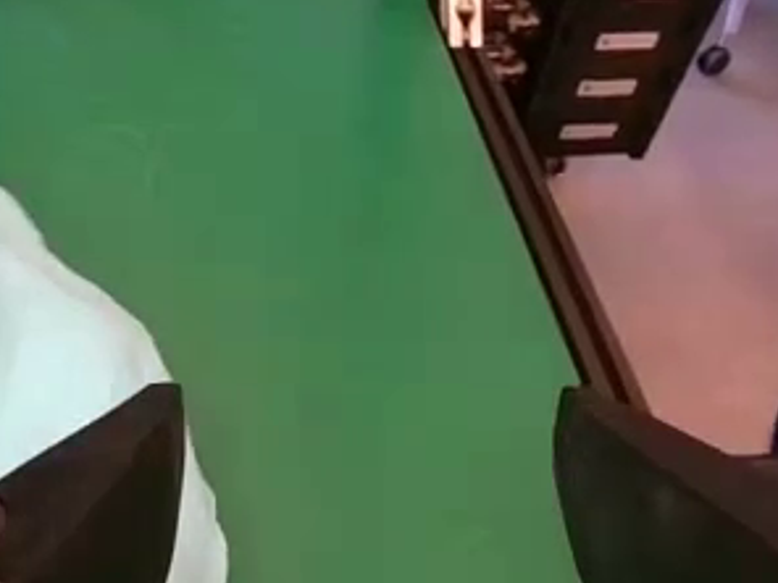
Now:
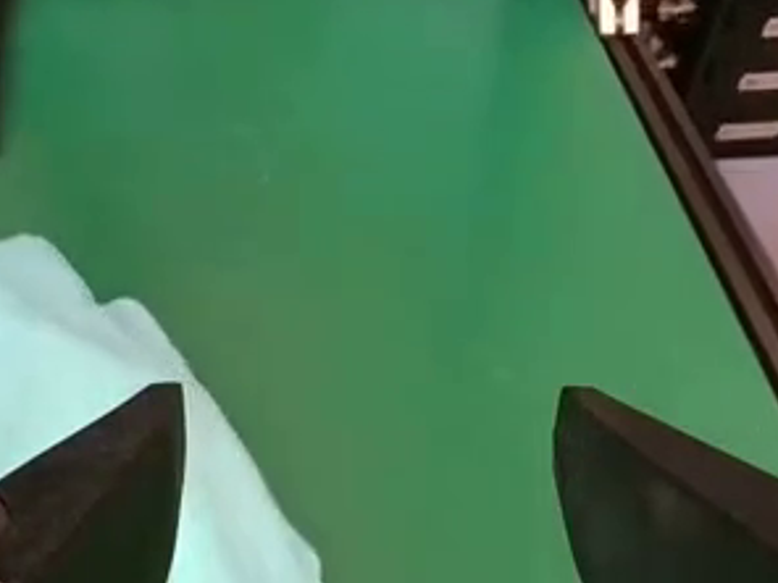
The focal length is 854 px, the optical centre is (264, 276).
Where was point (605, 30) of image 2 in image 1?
[454, 43]
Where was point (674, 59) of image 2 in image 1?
[523, 65]
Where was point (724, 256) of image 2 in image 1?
[541, 243]
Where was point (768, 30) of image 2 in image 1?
[600, 44]
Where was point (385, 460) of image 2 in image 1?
[252, 419]
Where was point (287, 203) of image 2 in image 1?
[171, 195]
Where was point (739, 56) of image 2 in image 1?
[576, 66]
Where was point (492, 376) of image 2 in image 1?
[345, 346]
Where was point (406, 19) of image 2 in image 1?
[280, 28]
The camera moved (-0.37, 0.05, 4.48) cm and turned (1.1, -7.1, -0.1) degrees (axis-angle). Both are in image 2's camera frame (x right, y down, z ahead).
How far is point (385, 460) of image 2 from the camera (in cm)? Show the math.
Match in image 1: (252, 419)
Lens distortion: small
Without the rotation = (252, 419) rotated by (-1.1, 7.1, 0.1) degrees = (358, 437)
Shift in x = 358 - 385 = -27 px
Pixels from centre = 358 - 264 = 94 px
Depth = (focal length × move right - pixels from centre × move ahead) / shift = (854 × (-0.37) - 94 × 4.48) / (-27) = (-315.98 - 421.12) / (-27) = -737.1 / (-27) = 27.3 cm
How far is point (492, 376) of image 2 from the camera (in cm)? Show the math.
Match in image 1: (345, 346)
Lens distortion: small
Without the rotation = (345, 346) rotated by (-1.1, 7.1, 0.1) degrees = (454, 364)
Shift in x = 454 - 492 = -38 px
Pixels from centre = 454 - 264 = 190 px
Depth = (focal length × move right - pixels from centre × move ahead) / shift = (854 × (-0.37) - 190 × 4.48) / (-38) = (-315.98 - 851.2) / (-38) = -1167.18 / (-38) = 30.7 cm
